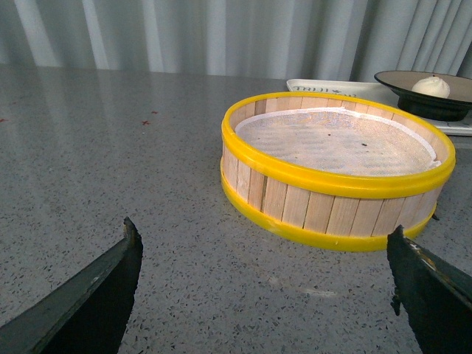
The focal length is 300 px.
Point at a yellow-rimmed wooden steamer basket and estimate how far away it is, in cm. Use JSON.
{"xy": [325, 209], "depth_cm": 21.6}
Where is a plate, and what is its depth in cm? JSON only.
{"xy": [451, 108], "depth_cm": 45.9}
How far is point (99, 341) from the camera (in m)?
0.074
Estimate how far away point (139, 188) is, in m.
0.297
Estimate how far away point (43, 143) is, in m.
0.377
